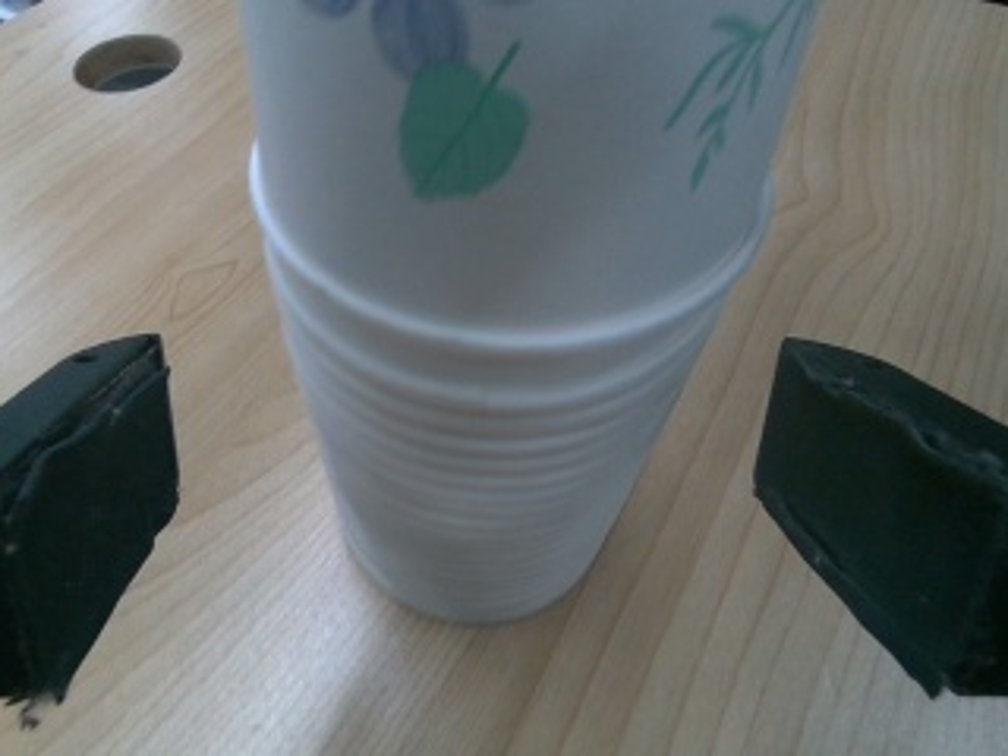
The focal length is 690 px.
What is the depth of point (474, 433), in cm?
9.3
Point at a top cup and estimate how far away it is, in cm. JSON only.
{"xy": [515, 146], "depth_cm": 6.2}
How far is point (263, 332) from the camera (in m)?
0.22
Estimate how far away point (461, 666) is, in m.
0.16
